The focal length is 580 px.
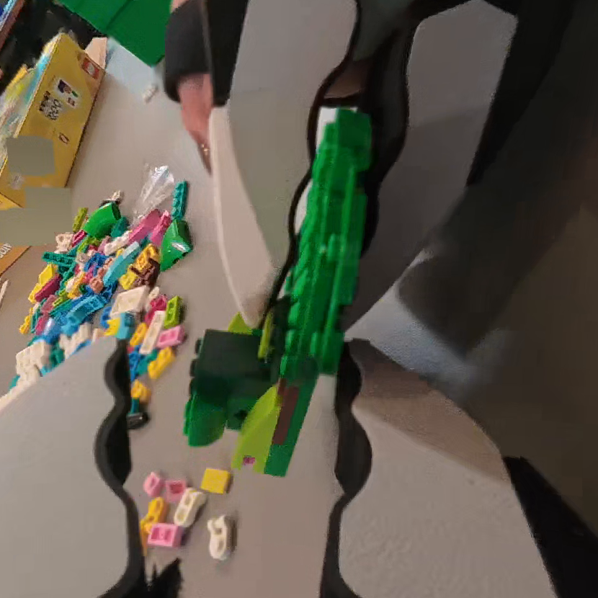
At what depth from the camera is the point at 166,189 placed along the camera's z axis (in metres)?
0.381

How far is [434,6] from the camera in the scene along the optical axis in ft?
0.536

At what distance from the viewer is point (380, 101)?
16.7 centimetres

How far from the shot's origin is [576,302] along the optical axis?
0.516ft

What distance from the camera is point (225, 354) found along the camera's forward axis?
15.0 cm

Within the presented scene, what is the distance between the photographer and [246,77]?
147 millimetres

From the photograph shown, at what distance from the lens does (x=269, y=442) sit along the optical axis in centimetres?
14.4
